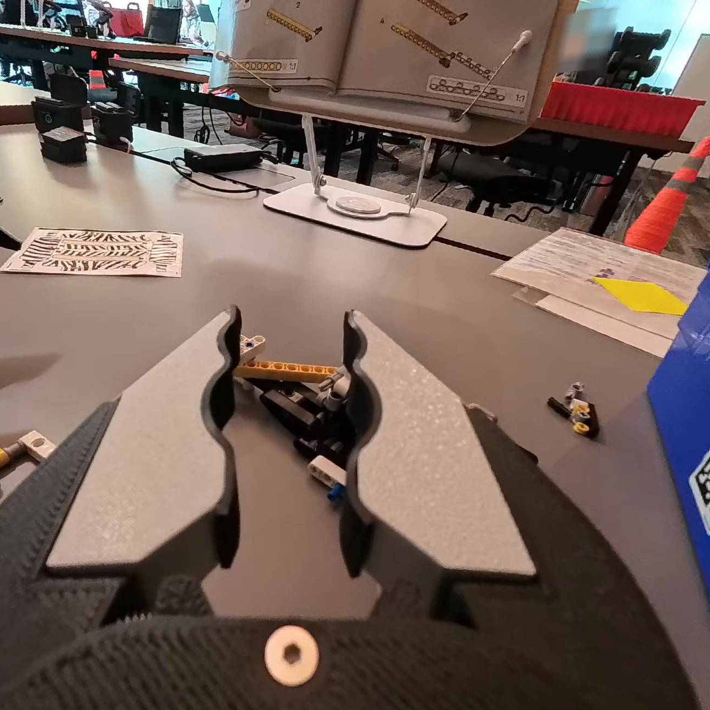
Q1. Give the depth of the point at column 431, row 191 relative to the camera. Answer in a sentence.
A1. The camera is 3.76m from the point at column 431, row 191.

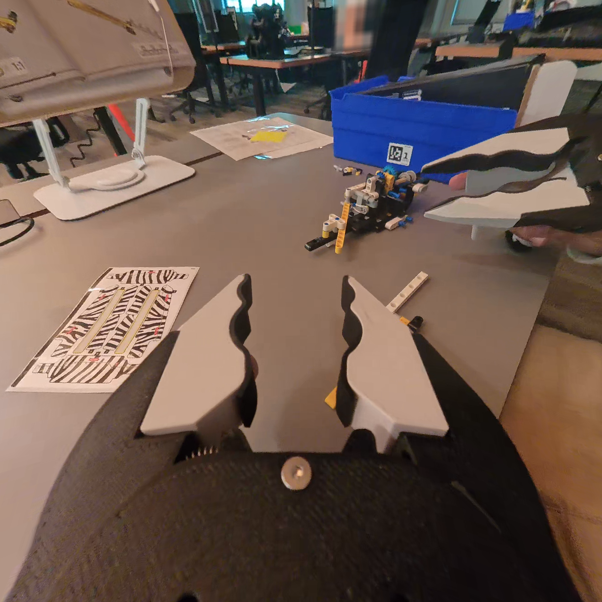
Q2. Give the depth of the point at column 367, row 270 relative to the camera. Answer in a sentence.
A2. The camera is 0.27m from the point at column 367, row 270.

